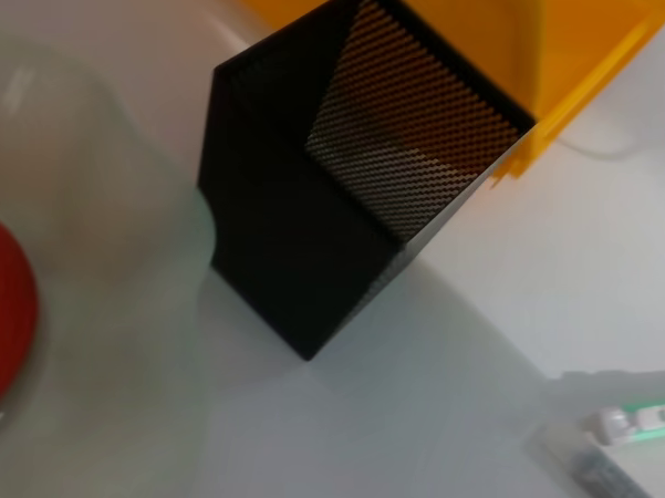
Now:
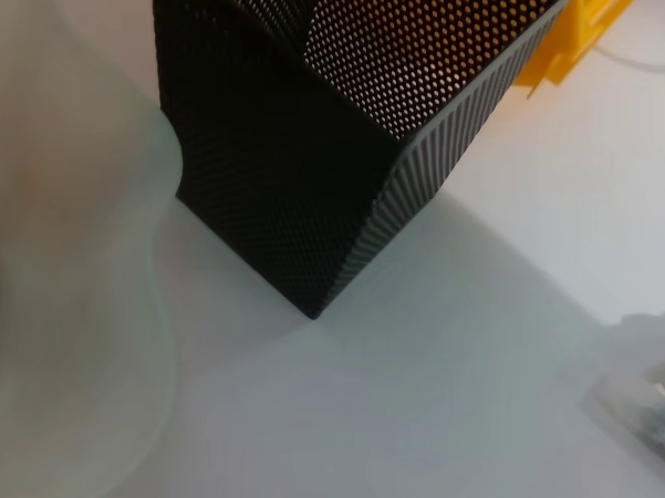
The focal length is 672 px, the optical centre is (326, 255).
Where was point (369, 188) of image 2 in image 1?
[367, 272]
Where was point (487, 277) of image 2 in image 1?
[453, 333]
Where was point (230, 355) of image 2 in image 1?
[237, 388]
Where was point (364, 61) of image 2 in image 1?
[363, 150]
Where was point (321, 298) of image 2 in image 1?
[317, 345]
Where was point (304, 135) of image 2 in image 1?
[320, 228]
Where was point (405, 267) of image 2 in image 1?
[386, 320]
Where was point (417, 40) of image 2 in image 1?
[408, 142]
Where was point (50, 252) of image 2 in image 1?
[94, 294]
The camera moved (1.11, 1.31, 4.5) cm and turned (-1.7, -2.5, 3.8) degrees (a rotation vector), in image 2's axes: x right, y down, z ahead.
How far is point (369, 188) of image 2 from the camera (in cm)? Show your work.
Same point in image 1: (367, 272)
Lens distortion: small
Without the rotation = (367, 272) rotated by (1.7, 2.5, -3.8) degrees = (397, 248)
Shift in y = 248 − 188 = 60 px
Pixels from centre = 248 − 255 = -7 px
Depth = (focal length × move down − pixels from centre × move ahead) / shift = (672 × 1.31 − (-7) × 4.5) / 60 = (880.32 − (-31.5)) / 60 = 911.82 / 60 = 15.2 cm
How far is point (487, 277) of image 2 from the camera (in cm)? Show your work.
Same point in image 1: (453, 333)
Lens distortion: small
Without the rotation = (453, 333) rotated by (1.7, 2.5, -3.8) degrees = (487, 304)
Shift in y = 304 − 277 = 27 px
Pixels from centre = 304 − 255 = 49 px
Depth = (focal length × move down − pixels from centre × move ahead) / shift = (672 × 1.31 − 49 × 4.5) / 27 = (880.32 − 220.5) / 27 = 659.82 / 27 = 24.4 cm
